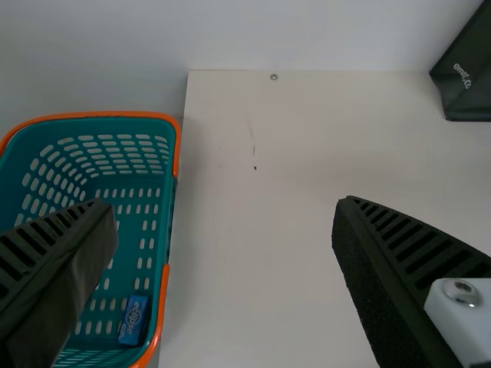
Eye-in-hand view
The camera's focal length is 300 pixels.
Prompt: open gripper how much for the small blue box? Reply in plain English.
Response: 3.8 centimetres or so.

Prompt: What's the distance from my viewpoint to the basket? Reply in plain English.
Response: 54.9 centimetres.

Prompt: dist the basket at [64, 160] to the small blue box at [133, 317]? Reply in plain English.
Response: roughly 31.0 centimetres

